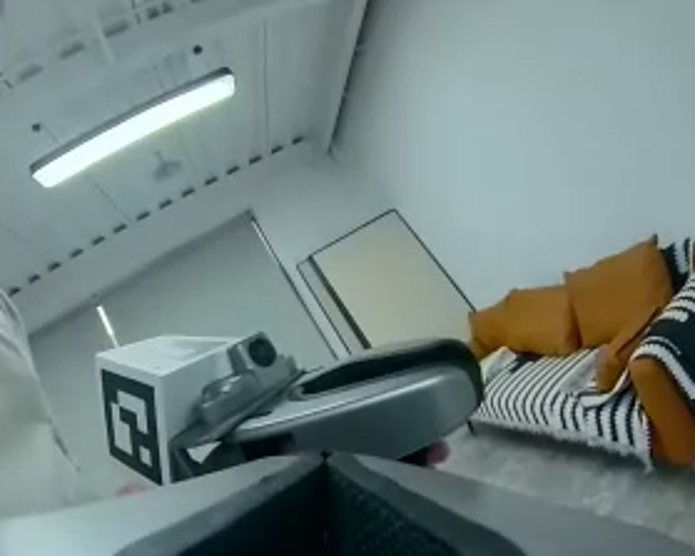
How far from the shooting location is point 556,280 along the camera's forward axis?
6.947ft

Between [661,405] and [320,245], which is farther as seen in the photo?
[320,245]

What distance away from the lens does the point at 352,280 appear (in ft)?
10.578

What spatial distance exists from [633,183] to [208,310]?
328.1cm

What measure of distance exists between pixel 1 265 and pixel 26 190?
97.1cm

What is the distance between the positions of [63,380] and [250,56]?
3.277m

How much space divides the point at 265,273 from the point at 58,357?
7.235 feet

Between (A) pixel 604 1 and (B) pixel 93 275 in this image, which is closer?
(A) pixel 604 1

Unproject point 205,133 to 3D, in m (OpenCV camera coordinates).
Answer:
(-1.135, -1.165, 2.779)

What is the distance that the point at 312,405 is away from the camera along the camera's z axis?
6.30 inches

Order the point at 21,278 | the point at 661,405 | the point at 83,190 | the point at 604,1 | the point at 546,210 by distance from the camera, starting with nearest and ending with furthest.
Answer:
the point at 661,405, the point at 604,1, the point at 546,210, the point at 83,190, the point at 21,278

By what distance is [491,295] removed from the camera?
9.192 ft

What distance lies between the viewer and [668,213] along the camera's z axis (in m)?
1.312

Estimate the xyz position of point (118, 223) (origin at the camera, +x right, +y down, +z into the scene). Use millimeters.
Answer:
(-2130, -510, 3126)

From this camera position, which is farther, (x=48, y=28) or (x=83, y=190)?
(x=83, y=190)

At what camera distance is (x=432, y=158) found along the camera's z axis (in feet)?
8.548

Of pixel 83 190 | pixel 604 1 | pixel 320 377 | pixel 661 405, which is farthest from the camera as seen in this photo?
pixel 83 190

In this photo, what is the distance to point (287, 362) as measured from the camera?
0.223 meters

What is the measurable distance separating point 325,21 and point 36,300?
353.3cm

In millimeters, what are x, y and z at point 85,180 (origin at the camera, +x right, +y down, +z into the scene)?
(-1938, -724, 2382)

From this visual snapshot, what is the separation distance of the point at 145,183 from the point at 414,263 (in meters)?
2.439

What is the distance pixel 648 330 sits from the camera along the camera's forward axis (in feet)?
3.364

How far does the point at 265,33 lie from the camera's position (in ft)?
7.086
